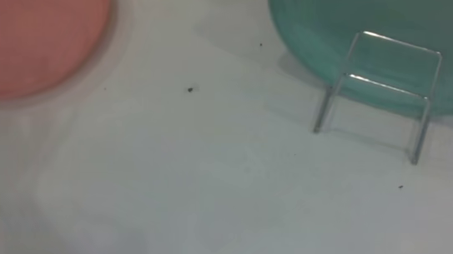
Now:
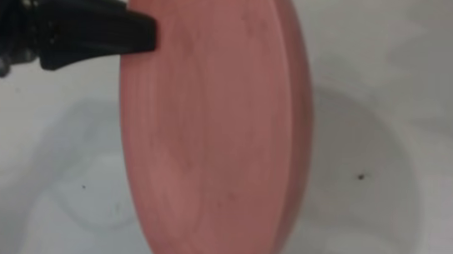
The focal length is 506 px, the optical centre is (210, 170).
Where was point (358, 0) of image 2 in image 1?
out of view
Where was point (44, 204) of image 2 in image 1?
out of view
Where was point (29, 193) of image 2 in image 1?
out of view
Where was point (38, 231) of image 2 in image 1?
out of view
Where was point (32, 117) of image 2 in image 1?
out of view
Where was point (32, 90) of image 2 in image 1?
out of view
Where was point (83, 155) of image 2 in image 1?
out of view
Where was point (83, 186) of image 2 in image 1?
out of view
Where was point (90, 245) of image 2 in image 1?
out of view
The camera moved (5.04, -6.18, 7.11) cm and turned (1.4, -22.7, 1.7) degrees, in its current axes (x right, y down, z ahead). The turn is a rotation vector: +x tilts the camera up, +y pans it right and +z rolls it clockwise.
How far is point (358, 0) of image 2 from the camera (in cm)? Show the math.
Match in image 1: out of view, so can't triangulate
Depth ~ 42.5 cm
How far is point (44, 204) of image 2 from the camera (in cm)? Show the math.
Match in image 1: out of view, so can't triangulate
Depth ~ 52.6 cm
